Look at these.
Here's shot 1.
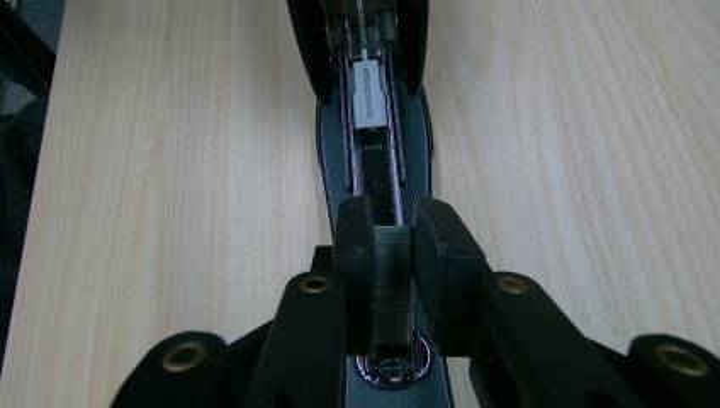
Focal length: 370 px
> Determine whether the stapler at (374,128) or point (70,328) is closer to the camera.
the stapler at (374,128)
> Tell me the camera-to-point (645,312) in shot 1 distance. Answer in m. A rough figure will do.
around 0.15 m
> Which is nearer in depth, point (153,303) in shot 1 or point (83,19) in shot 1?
point (153,303) in shot 1
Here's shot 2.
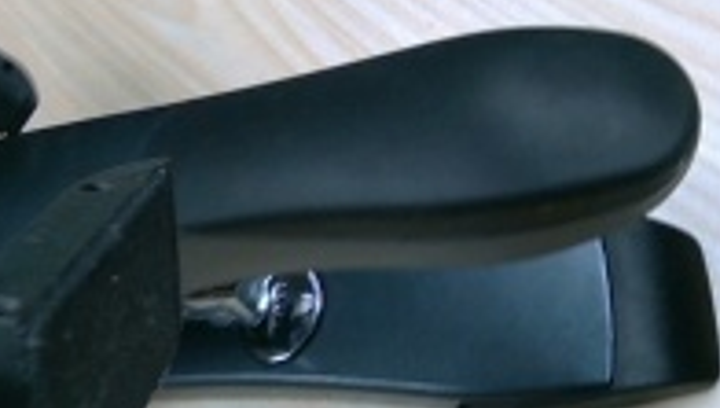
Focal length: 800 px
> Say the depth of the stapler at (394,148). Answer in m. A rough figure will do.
around 0.12 m
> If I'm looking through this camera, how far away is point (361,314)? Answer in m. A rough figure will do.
around 0.21 m
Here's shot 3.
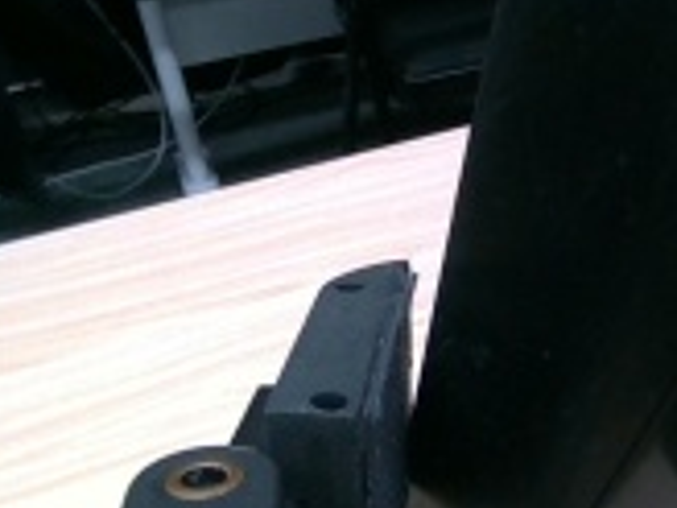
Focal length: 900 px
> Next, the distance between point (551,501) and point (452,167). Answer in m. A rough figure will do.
around 0.45 m
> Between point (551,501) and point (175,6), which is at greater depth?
point (175,6)
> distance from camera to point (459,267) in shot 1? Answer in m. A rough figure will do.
around 0.07 m
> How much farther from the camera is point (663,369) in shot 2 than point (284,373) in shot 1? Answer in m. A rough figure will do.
0.14 m
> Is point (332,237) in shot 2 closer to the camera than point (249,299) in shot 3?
yes
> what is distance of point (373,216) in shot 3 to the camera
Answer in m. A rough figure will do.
around 0.49 m
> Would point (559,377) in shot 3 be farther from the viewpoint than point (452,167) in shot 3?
no
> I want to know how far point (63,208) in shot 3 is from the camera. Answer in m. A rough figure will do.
around 1.83 m
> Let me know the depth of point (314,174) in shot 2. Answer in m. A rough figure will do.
around 0.13 m
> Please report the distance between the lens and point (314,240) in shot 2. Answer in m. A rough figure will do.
around 0.13 m
